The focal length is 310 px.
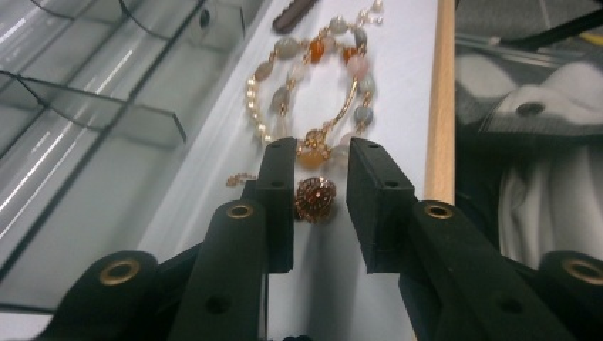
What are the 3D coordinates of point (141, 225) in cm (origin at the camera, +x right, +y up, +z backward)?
(-5.6, -1.9, -10.8)

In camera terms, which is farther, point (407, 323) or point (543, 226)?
point (543, 226)

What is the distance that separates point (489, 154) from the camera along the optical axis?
0.657 ft

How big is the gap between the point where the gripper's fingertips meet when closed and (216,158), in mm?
45

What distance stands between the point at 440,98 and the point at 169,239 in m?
0.142

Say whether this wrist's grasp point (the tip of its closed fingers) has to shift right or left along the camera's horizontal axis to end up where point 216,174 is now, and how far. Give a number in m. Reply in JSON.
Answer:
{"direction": "left", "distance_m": 0.043}

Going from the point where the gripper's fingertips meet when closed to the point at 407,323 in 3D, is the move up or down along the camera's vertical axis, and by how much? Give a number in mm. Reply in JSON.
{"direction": "down", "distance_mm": 46}

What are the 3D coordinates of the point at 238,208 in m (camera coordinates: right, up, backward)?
(-0.015, -0.009, -0.073)

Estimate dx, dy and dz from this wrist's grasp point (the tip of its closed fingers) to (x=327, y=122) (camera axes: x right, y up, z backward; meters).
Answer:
(0.001, 0.022, -0.019)

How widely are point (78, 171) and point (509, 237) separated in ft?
0.767

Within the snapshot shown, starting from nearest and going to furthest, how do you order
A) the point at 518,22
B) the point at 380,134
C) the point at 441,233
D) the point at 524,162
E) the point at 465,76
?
the point at 441,233, the point at 380,134, the point at 524,162, the point at 465,76, the point at 518,22

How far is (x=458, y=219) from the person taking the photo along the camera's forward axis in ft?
0.228

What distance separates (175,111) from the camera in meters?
0.133

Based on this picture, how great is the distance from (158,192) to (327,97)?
81 millimetres

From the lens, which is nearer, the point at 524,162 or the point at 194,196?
the point at 194,196

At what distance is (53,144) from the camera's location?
0.401ft

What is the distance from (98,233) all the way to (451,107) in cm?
16.8

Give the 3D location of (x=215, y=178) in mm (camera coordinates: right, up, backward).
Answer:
(-33, -3, -119)

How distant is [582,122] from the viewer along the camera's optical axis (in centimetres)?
15.9

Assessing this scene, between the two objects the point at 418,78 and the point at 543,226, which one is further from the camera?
the point at 543,226

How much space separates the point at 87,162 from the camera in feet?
0.391

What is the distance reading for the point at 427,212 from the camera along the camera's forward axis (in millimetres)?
72

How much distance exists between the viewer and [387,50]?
15.6 cm

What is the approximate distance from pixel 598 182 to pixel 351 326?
0.537 ft

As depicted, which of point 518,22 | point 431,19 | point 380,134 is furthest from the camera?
point 518,22

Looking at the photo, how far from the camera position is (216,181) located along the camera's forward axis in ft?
0.387

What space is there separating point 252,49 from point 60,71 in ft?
0.290
